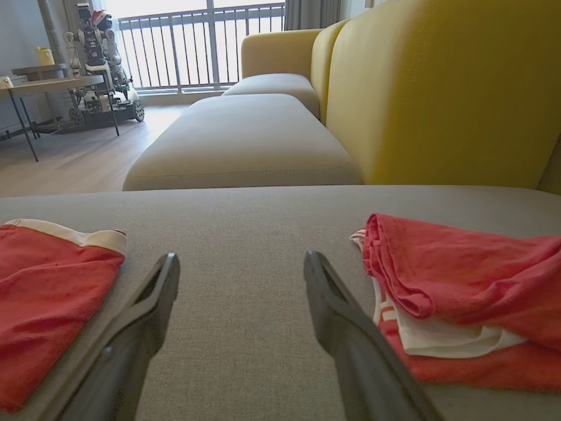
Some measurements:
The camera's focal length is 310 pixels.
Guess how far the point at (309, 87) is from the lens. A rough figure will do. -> approx. 193 cm
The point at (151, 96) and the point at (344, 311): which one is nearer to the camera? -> the point at (344, 311)
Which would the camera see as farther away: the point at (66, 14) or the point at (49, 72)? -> the point at (66, 14)
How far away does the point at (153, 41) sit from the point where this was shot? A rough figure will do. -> approx. 370 cm
